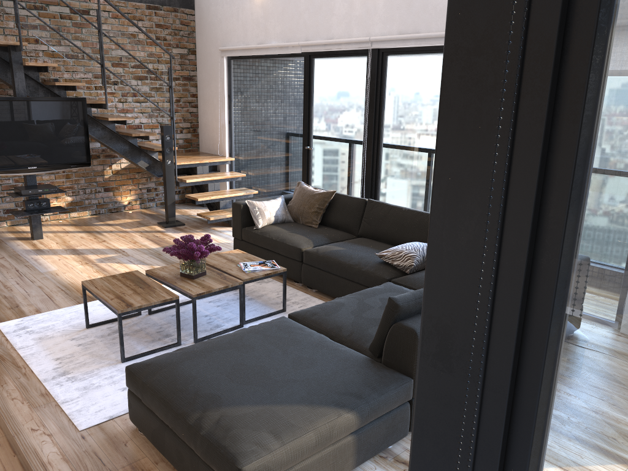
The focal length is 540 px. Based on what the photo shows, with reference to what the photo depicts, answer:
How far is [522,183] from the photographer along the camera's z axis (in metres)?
0.60

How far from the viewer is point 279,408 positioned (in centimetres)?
226

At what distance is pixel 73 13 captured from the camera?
556 cm

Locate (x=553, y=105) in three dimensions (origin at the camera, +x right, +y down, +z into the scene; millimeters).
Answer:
(251, -145, 569)

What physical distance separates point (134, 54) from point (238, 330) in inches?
168

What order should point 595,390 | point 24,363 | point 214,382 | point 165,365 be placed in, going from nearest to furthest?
1. point 595,390
2. point 214,382
3. point 165,365
4. point 24,363

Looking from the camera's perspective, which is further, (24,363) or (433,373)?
(24,363)

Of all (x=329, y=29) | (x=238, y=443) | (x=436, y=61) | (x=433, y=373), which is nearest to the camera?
(x=433, y=373)

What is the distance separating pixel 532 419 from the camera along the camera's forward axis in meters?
0.65

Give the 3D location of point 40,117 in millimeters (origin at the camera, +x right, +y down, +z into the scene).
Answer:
(-2799, -1295, 5570)

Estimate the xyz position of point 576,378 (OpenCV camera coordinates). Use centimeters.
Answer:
(30, 15, 62)

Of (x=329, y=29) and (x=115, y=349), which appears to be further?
(x=329, y=29)

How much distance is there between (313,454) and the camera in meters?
2.23

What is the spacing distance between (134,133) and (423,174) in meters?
3.42

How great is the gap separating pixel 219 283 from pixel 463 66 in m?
3.28

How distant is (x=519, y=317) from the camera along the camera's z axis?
63cm

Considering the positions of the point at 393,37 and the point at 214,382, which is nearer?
the point at 214,382

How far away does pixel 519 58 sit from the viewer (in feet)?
1.63

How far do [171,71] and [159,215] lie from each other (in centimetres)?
189

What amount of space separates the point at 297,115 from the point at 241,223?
1755 mm

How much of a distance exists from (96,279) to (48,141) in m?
2.65

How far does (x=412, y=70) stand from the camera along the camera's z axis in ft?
16.6

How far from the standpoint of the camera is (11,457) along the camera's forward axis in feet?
8.70
